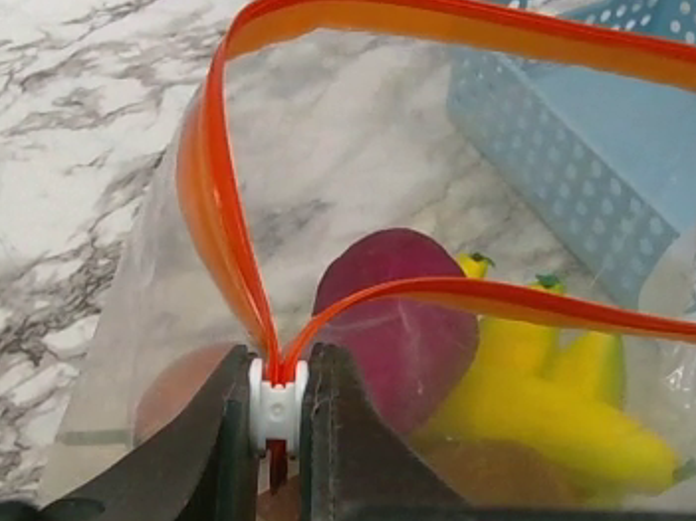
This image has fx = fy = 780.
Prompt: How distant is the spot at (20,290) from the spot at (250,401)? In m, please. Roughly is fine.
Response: 0.35 m

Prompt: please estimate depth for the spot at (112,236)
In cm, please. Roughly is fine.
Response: 45 cm

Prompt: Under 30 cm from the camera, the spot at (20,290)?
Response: No

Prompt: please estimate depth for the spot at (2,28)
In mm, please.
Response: 562 mm

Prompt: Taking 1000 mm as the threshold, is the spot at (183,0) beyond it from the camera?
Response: No

